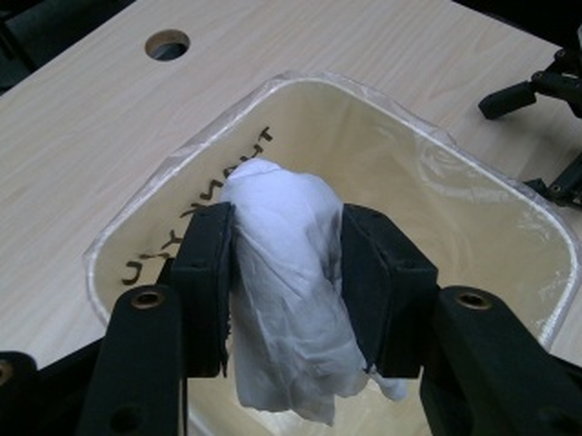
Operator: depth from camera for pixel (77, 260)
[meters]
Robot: About 0.305 meters.
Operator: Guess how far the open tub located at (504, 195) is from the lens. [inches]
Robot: About 7.1 inches.
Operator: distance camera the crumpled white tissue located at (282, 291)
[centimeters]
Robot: About 9.5 centimeters.
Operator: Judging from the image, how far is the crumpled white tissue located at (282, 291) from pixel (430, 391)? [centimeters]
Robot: About 3.7 centimeters.
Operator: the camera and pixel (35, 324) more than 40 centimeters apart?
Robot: No.
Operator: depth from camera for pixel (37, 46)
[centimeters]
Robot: About 124.5 centimeters.
